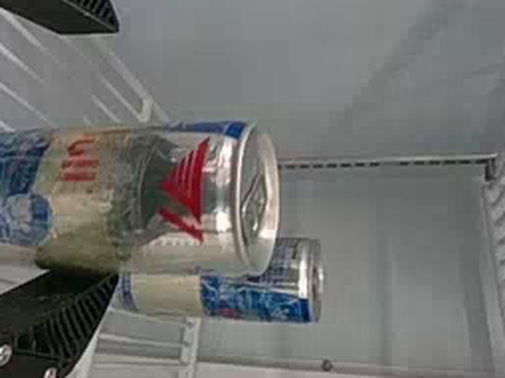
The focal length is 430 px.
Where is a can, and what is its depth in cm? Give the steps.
Location: (74, 196)
Edge pixels: (96, 129), (96, 272)
Size in pixels = 272 - 129 = 143 px
Physical size ~ 4.6 cm
Depth = focal length * physical size / size in pixels = 430 * 4.6 / 143 = 13.8 cm
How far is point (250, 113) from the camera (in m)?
0.363
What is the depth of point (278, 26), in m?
0.266
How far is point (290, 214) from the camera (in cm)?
46.2
